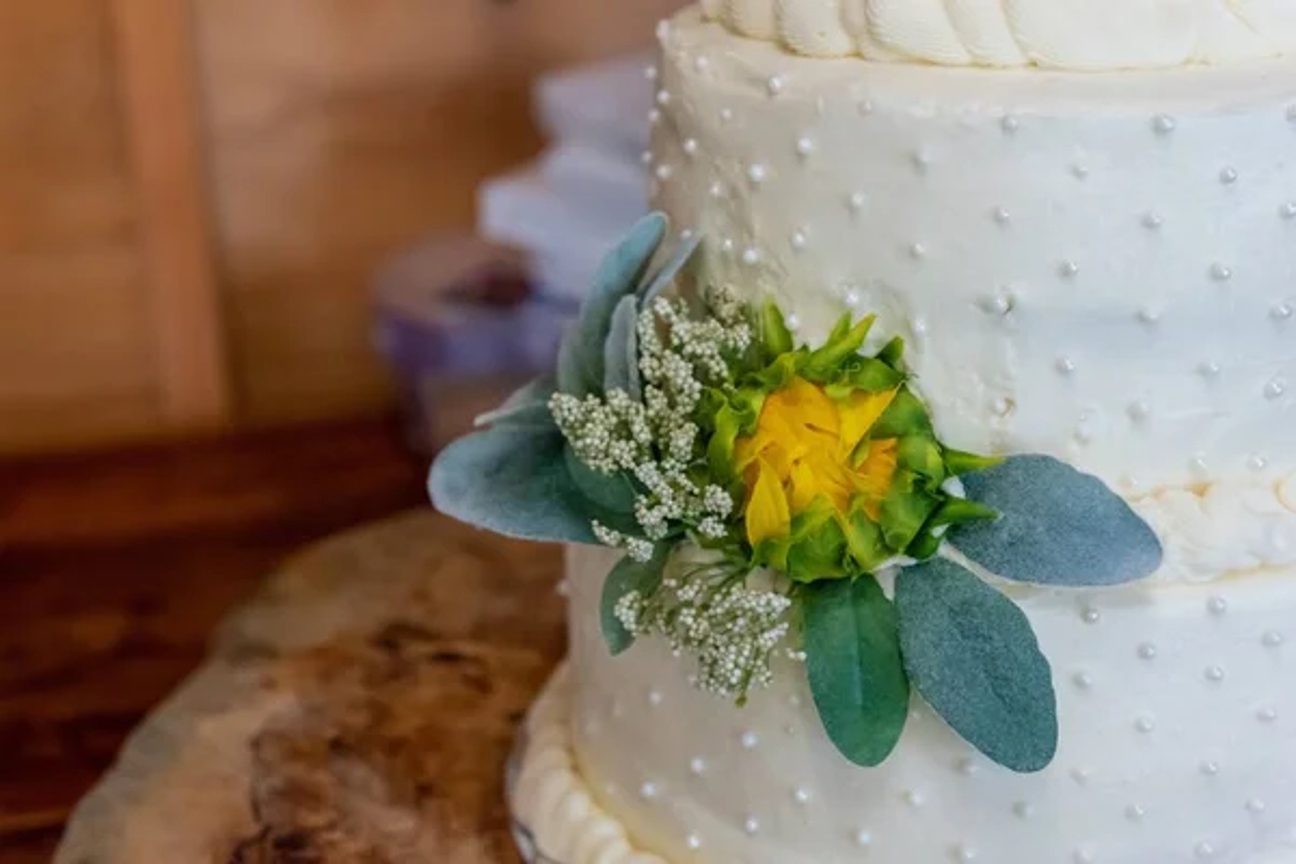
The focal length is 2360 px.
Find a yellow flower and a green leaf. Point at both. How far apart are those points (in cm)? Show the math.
Yellow flower: pixel (813, 456), depth ≈ 66.0 cm
Green leaf: pixel (977, 664), depth ≈ 65.5 cm
Offset across the image ≈ 7.3 cm
Depth offset = 66.0 - 65.5 = 0.5 cm
Straight-line distance = √(offset across the image² + depth offset²) = √(7.3² + 0.5²) = 7.3 cm
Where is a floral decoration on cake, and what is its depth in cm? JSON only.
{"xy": [793, 513], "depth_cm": 66.0}
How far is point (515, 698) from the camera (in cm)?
91.0
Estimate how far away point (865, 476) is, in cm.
66.0
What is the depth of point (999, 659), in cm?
65.4
